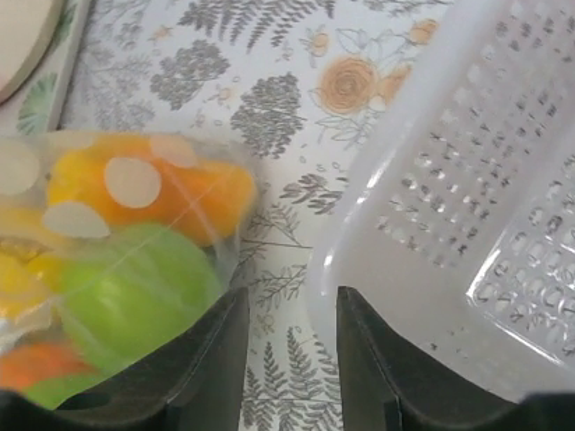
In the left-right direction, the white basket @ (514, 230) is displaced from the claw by 4.5 in to the right.
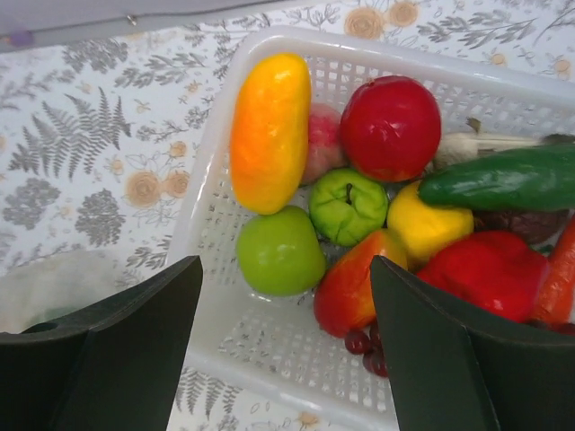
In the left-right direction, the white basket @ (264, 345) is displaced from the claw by 0.7 in to the left.
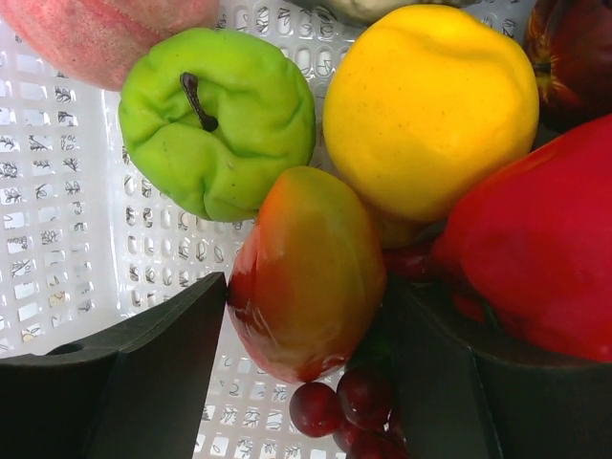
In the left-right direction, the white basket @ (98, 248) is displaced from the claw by 4.2 in to the left.
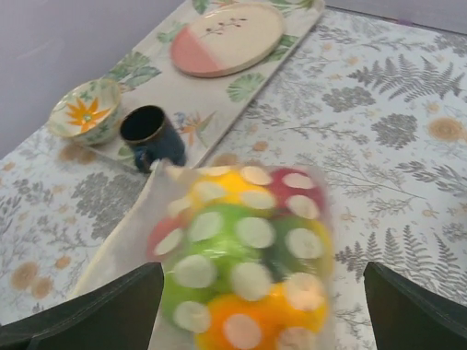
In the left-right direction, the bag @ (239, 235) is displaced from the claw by 0.7 in to the left.
